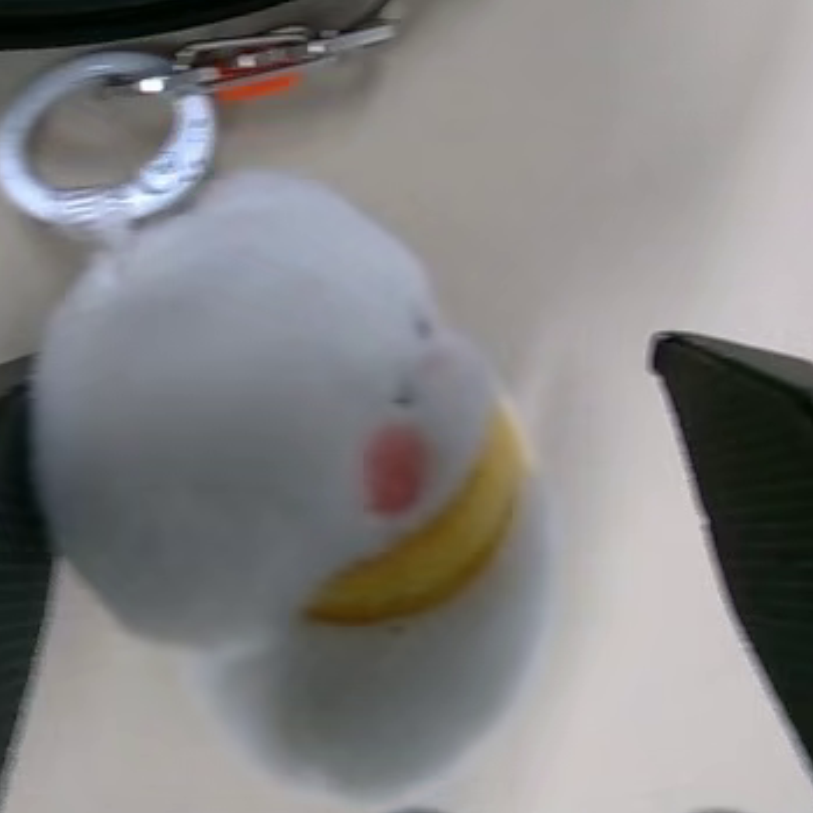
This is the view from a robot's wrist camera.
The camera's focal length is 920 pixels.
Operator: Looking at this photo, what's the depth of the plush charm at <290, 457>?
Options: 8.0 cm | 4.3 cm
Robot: 8.0 cm
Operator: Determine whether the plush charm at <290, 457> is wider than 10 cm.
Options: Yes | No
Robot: No
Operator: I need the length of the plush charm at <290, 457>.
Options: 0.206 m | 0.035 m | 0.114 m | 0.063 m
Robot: 0.063 m
